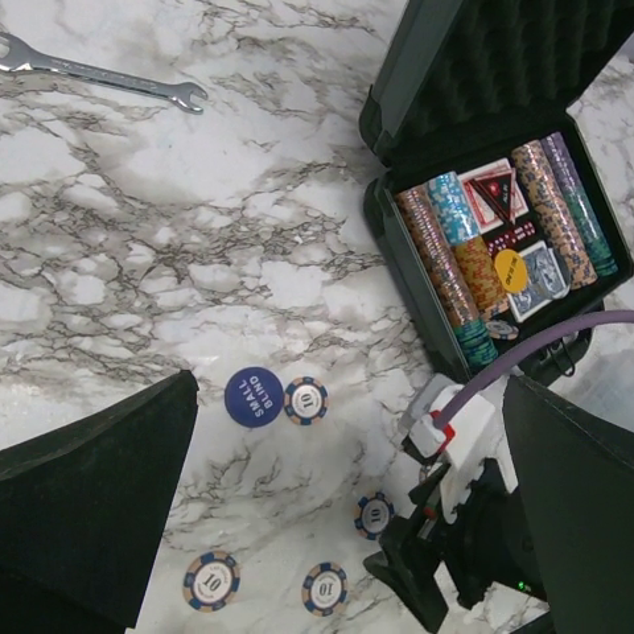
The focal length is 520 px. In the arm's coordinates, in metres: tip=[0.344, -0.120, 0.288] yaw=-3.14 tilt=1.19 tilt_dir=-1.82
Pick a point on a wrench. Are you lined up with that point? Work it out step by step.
Wrench: pixel (21, 58)
Where the gripper would land if lowered straight down: (163, 424)
Error right in the picture ≈ -0.121 m
Error up in the picture ≈ 0.251 m
Picture right, in the arm's axes = (cos(yaw), sin(yaw)) = (cos(-3.14), sin(-3.14)) = (-1.000, -0.002)
Picture up, in the arm's axes = (-sin(yaw), cos(yaw)) = (0.002, -1.000)
Move = error right · picture right + error up · picture up = -0.121 · (-1.000, -0.002) + 0.251 · (0.002, -1.000) = (0.122, -0.251) m
Target = tip + move = (0.344, -0.120) + (0.122, -0.251) = (0.466, -0.371) m
Distance to move = √(0.122² + (-0.251)²) = 0.279 m
Lined up (within 0.02 m)? 0.279 ≥ 0.02, so no
